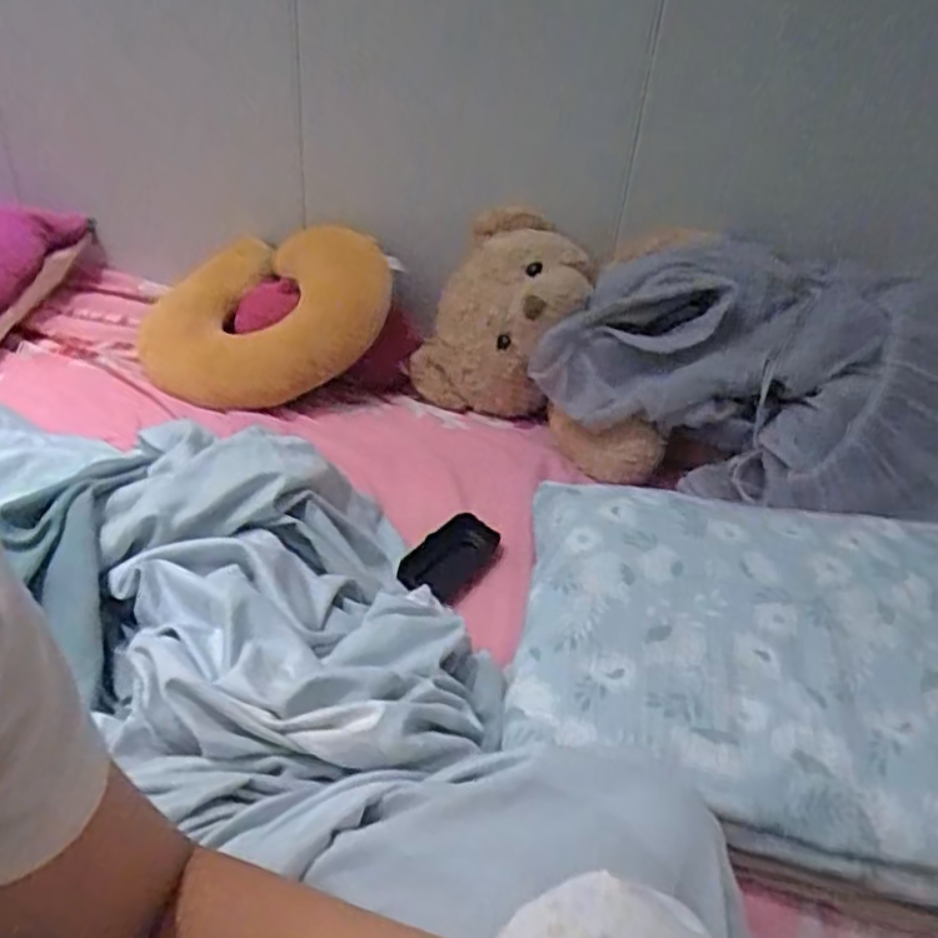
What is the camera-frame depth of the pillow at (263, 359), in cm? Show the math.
Edge pixels: (163, 391), (377, 242)
Actual size across the line of sight: about 32.6 cm
Size in pixels = sqrt((377 - 163)^2 + (391 - 242)^2) = 261 px
Focal length: about 820 px
Distance = focal length * actual size / size in pixels = 820 * 32.6 / 261 = 102.4 cm
